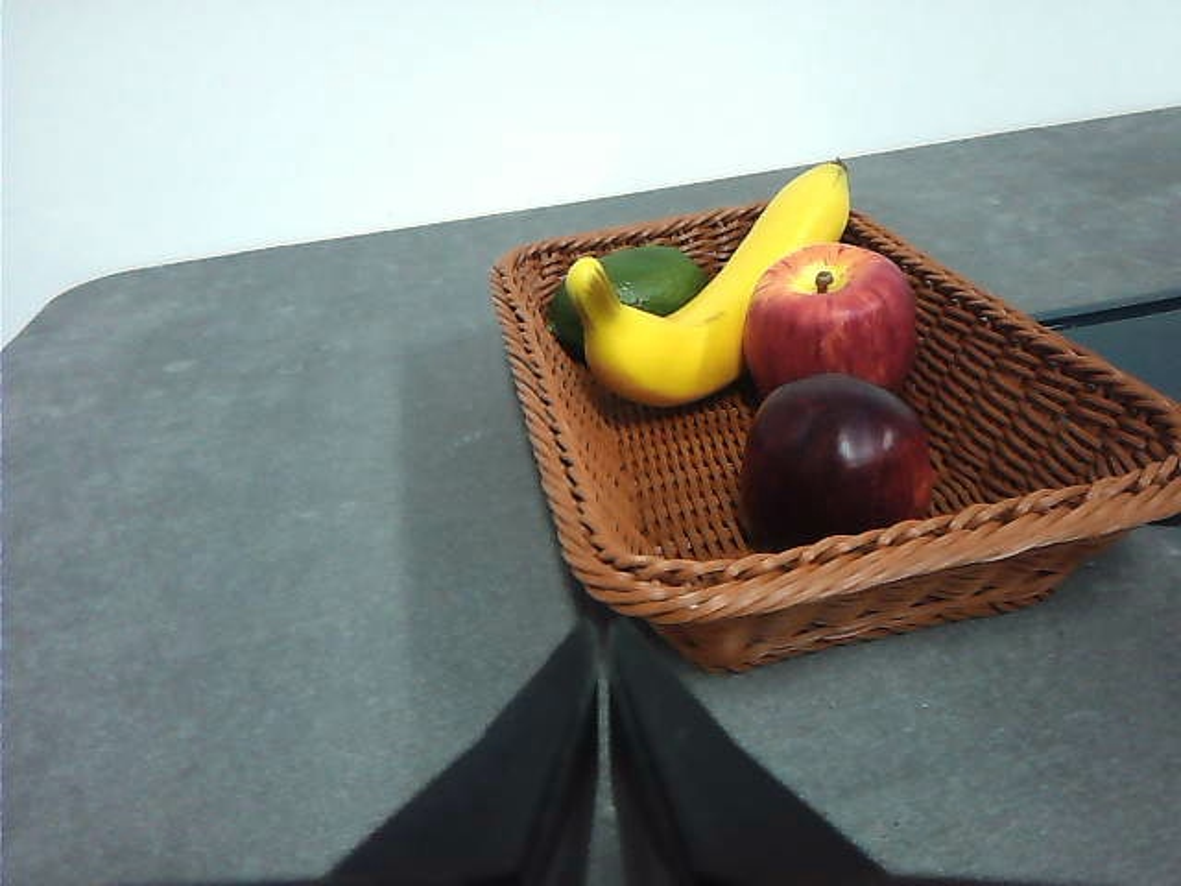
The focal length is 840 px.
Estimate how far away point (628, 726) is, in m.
0.10
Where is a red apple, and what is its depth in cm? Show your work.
Position in the image: (829, 314)
Edge pixels: (747, 319), (916, 314)
Size in pixels = sqrt((916 - 747)^2 + (319 - 314)^2) = 169 px
True size: about 6.6 cm
Depth = focal length * true size / size in pixels = 840 * 6.6 / 169 = 32.8 cm
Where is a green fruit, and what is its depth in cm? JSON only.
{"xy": [639, 281], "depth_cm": 40.6}
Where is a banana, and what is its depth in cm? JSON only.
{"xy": [709, 307], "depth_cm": 38.2}
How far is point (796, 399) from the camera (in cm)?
27.9
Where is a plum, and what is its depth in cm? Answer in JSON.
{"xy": [836, 460], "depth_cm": 26.1}
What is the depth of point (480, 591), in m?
0.31
